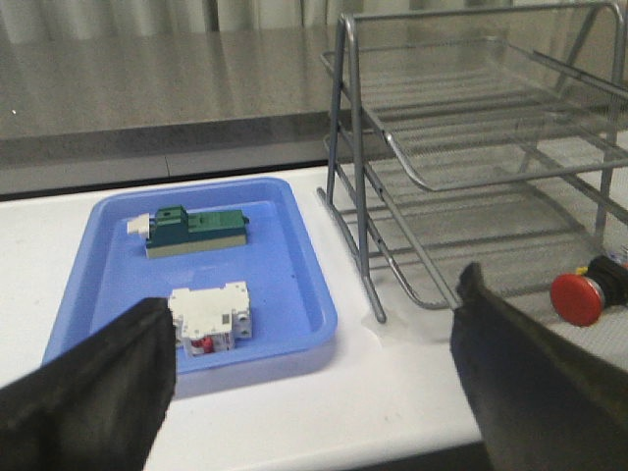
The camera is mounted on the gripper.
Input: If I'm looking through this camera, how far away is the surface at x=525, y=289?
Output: 457 mm
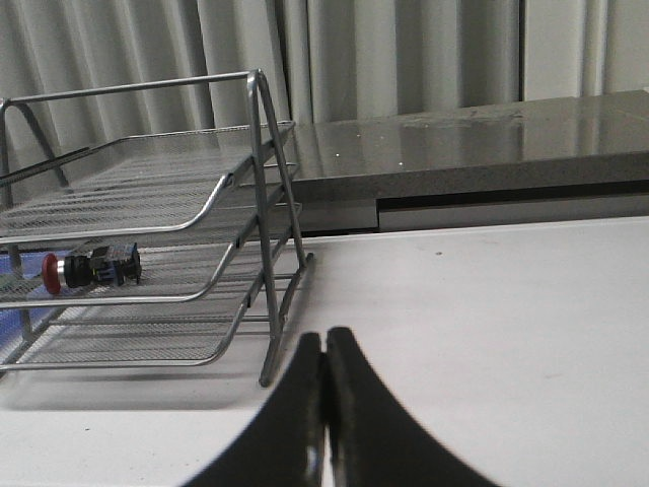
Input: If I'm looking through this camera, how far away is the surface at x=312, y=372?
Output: 91 mm
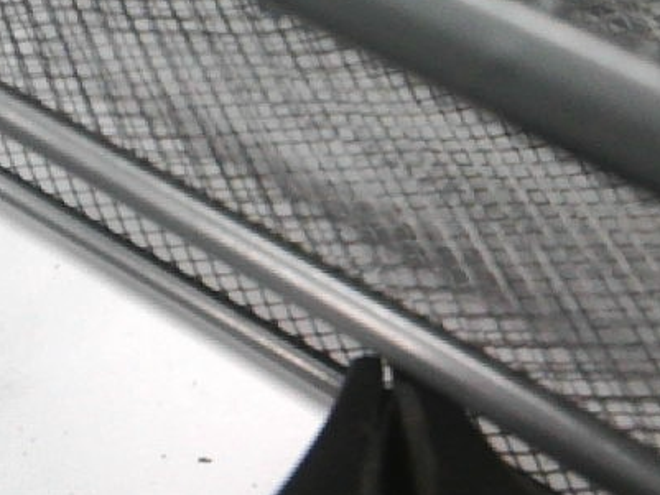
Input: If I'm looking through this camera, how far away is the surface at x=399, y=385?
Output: 102 mm
